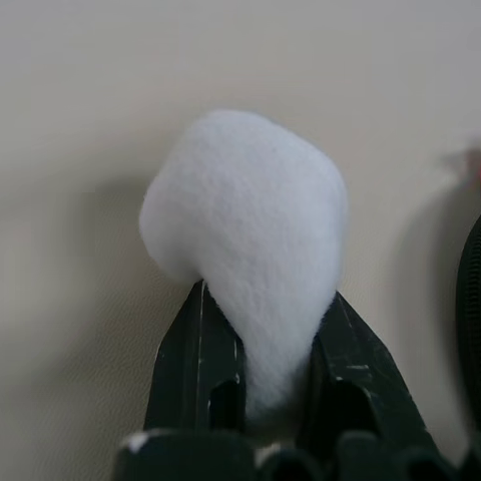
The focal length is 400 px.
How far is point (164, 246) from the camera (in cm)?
7.7
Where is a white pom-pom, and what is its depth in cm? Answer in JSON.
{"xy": [245, 212], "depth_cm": 6.5}
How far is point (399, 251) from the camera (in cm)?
11.9
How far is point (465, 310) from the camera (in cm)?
10.6
